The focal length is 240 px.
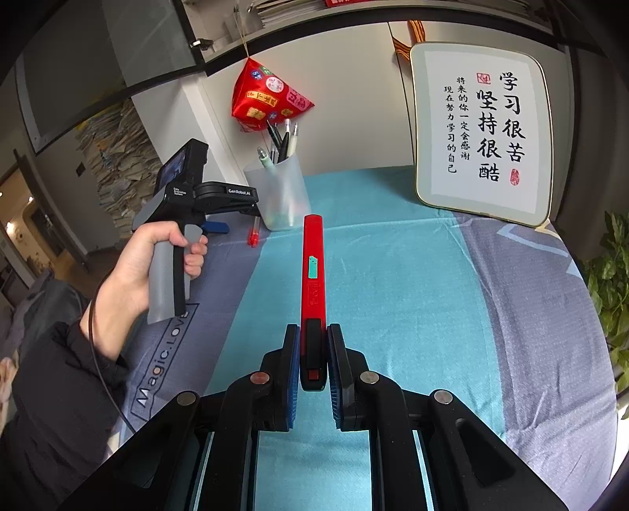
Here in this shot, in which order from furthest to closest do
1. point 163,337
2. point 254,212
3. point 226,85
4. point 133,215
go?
point 133,215 → point 226,85 → point 254,212 → point 163,337

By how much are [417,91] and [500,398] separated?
34.5 cm

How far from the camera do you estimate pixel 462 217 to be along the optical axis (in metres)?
0.26

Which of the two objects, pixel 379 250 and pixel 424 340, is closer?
pixel 424 340

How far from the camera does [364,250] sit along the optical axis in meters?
0.27

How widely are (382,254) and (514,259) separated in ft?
0.51

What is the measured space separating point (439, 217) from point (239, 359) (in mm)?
278

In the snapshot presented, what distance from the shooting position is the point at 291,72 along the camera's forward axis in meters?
0.45

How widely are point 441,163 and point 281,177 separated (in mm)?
205

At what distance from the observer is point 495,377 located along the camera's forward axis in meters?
0.13

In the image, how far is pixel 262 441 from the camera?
14.9cm

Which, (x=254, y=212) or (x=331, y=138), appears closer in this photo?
(x=254, y=212)

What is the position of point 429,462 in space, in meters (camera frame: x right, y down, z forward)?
(0.035, 0.057, 0.048)

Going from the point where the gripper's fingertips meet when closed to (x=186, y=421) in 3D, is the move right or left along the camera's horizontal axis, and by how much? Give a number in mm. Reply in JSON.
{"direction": "left", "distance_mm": 37}

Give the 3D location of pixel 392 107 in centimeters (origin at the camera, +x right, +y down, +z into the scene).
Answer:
(19.3, -38.8, 46.9)

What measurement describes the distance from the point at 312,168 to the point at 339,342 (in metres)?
0.64

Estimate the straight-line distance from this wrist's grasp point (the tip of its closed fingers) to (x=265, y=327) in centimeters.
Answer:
11.2

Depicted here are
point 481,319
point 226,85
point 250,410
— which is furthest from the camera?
point 226,85

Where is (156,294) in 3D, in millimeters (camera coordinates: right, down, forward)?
(-141, 23, 186)

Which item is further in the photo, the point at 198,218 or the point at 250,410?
the point at 198,218

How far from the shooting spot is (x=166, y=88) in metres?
0.45

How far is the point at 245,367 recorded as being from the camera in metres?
0.20

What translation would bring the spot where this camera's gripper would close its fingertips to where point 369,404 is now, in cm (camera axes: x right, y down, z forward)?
(1.7, 0.7, -6.1)

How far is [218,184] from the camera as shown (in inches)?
9.39

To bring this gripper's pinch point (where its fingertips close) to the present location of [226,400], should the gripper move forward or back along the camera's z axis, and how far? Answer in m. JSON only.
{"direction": "back", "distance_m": 0.066}

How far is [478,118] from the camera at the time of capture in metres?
0.20

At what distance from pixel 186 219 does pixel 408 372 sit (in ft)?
0.82
